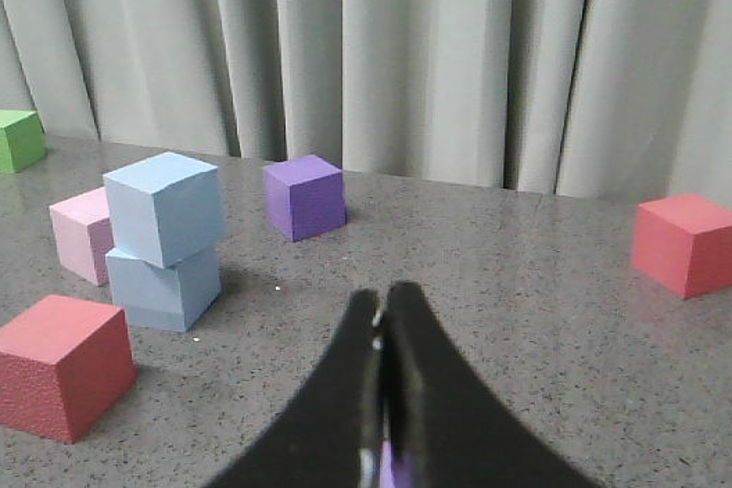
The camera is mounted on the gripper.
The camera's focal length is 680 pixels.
Q1. Teleop here, how wide is the purple cube near x=305, y=187 so I can set the jaws? (Unit: centimetres)
A1. about 7.8 centimetres

Q2. Is the blue block near x=167, y=208's width under 10 centimetres? (yes/no)
A2. yes

Q3. I'm wondering how far the purple cube near x=305, y=187 is from the blue block near x=167, y=208. (Unit: centimetres)
A3. about 18.2 centimetres

